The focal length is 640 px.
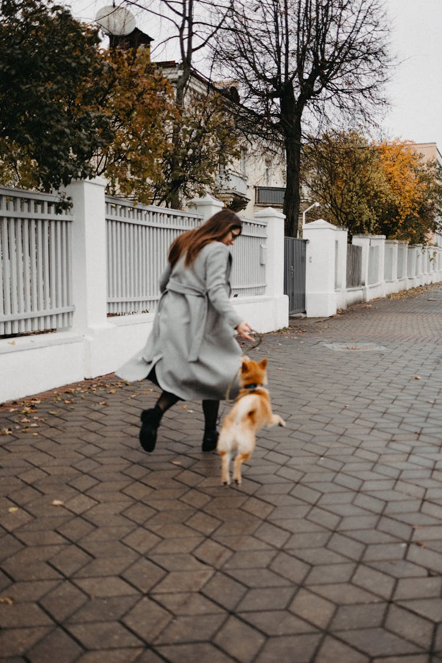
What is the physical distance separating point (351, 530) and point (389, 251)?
26.8 metres

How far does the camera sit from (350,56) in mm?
18219

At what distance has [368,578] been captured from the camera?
2.99 m

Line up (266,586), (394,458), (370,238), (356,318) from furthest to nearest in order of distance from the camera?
1. (370,238)
2. (356,318)
3. (394,458)
4. (266,586)

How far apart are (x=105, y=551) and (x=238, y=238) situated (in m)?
9.75

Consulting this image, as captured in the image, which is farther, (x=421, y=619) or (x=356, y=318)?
(x=356, y=318)

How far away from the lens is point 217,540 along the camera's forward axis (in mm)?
3408

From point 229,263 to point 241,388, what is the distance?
0.95 meters

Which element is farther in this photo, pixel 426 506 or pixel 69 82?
pixel 69 82

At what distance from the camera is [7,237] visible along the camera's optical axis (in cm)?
647

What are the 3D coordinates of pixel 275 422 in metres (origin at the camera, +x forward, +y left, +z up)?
(4.11, -0.35, -0.59)

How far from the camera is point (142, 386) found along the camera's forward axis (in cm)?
743

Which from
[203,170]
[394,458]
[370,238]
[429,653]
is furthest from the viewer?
[370,238]

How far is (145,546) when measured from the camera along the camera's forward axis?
335cm

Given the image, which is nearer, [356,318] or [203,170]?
[203,170]

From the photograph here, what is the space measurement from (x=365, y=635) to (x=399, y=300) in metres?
23.7

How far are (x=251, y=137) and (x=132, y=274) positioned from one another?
1187 cm

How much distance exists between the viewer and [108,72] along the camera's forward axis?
7.84 metres

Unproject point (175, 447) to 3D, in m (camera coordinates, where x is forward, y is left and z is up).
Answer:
(5.06, 0.36, -0.92)

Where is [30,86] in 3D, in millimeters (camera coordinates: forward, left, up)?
(6090, 1820, 2347)

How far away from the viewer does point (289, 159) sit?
1920 centimetres

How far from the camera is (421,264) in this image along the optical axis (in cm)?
4000

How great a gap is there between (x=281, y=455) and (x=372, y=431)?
1101mm
